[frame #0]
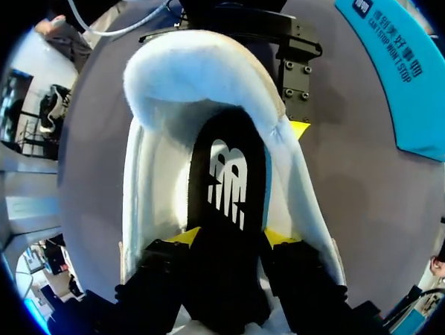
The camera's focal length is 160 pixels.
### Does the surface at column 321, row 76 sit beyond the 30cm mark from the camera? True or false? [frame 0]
false

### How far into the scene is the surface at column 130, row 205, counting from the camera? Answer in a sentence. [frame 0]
The range from the camera to the surface at column 130, row 205 is 6.5cm.

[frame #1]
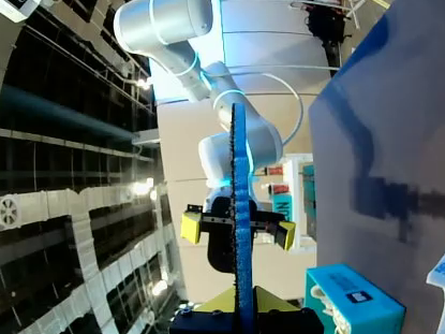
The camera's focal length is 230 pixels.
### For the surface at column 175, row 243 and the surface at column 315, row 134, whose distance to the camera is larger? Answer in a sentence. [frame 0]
Comparing the surface at column 315, row 134 and the surface at column 175, row 243, the more distant object is the surface at column 315, row 134.

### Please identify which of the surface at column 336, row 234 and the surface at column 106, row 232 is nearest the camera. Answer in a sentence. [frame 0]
Comparing the surface at column 336, row 234 with the surface at column 106, row 232, the nearer to the camera is the surface at column 336, row 234.

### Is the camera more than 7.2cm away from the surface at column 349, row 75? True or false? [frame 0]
true

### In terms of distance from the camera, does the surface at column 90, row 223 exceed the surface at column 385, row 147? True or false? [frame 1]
true

